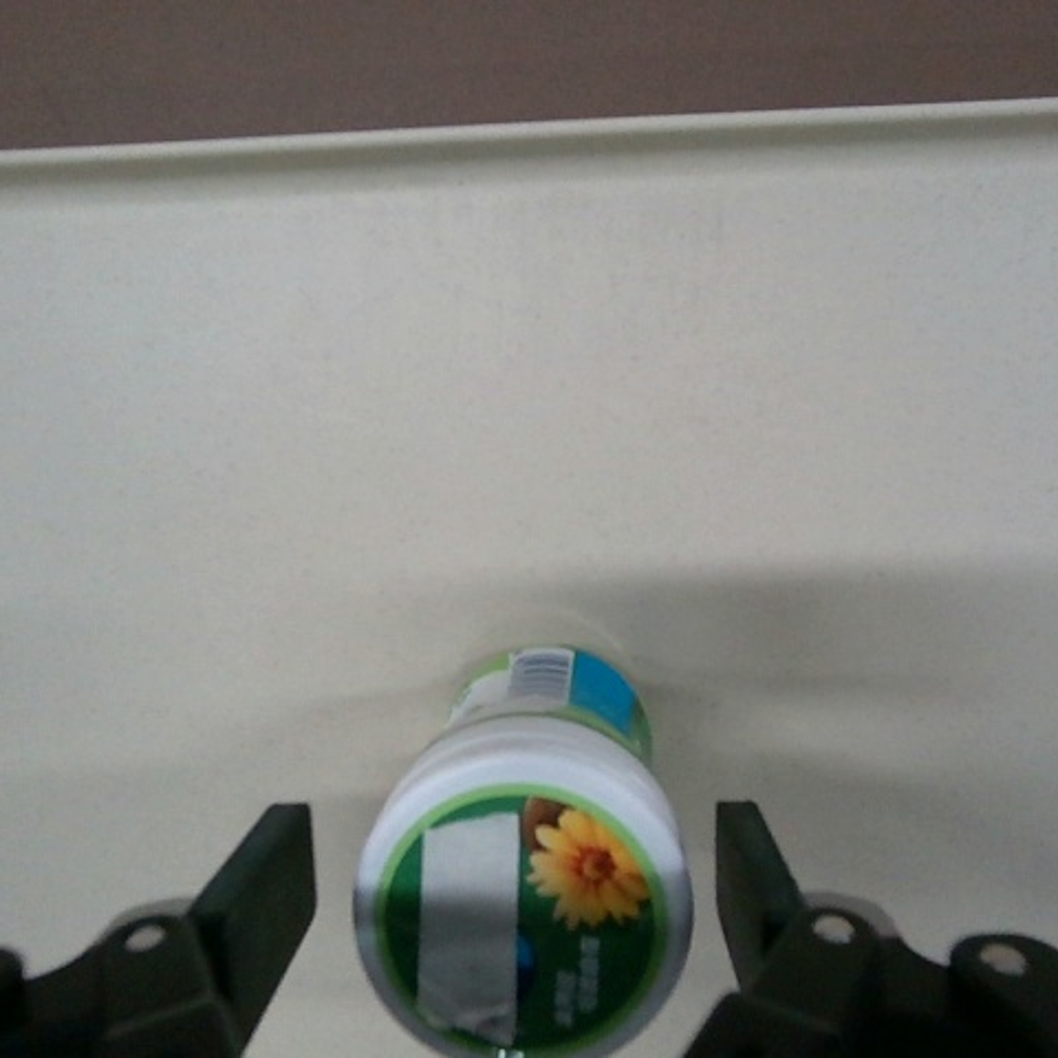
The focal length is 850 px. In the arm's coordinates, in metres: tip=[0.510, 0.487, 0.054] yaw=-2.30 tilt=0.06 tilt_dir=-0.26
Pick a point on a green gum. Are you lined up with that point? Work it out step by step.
Green gum: at (521, 893)
Where the gripper would land: (516, 822)
Gap right in the image ≈ 0.003 m
Gap up in the image ≈ -0.003 m
Image right, in the arm's axes = (cos(yaw), sin(yaw)) = (cos(-2.30), sin(-2.30)) = (-0.666, -0.746)
Image up, in the arm's axes = (-sin(yaw), cos(yaw)) = (0.746, -0.666)
Move = gap right × image right + gap up × image up = 0.003 × (-0.666, -0.746) + (-0.003) × (0.746, -0.666) = (-0.004, 0.000) m
Goal = tip + move = (0.510, 0.487) + (-0.004, 0.000) = (0.506, 0.487) m
Distance to move = √((-0.004)² + 0.000²) = 0.004 m
Lined up (within 0.02 m)? 0.004 < 0.02, so yes
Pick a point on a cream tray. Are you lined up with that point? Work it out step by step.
Cream tray: at (516, 397)
Where the gripper would land: (516, 822)
Gap right in the image ≈ -0.003 m
Gap up in the image ≈ 0.082 m
Image right, in the arm's axes = (cos(yaw), sin(yaw)) = (cos(-2.30), sin(-2.30)) = (-0.666, -0.746)
Image up, in the arm's axes = (-sin(yaw), cos(yaw)) = (0.746, -0.666)
Move = gap right × image right + gap up × image up = -0.003 × (-0.666, -0.746) + 0.082 × (0.746, -0.666) = (0.063, -0.052) m
Goal = tip + move = (0.510, 0.487) + (0.063, -0.052) = (0.573, 0.435) m
Distance to move = √(0.063² + (-0.052)²) = 0.082 m
Lined up (within 0.02 m)? 0.082 ≥ 0.02, so no
